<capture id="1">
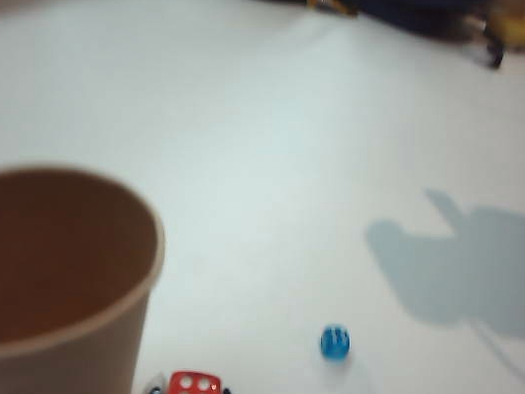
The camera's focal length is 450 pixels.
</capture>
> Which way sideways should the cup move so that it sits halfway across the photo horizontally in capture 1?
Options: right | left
right
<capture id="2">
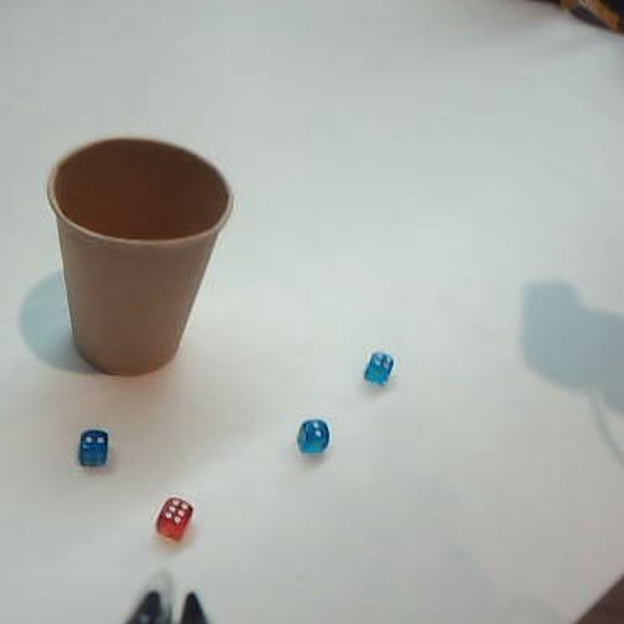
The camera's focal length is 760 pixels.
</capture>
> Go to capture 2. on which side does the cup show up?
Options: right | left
left
